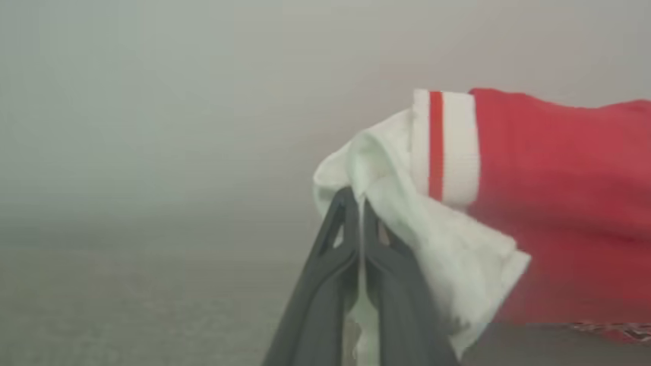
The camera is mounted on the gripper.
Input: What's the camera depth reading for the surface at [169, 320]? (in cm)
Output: Around 25.4 cm
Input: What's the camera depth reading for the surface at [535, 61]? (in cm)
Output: Around 29.2 cm
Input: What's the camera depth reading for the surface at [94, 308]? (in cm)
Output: Around 25.7 cm
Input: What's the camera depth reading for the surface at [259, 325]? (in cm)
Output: Around 25.4 cm
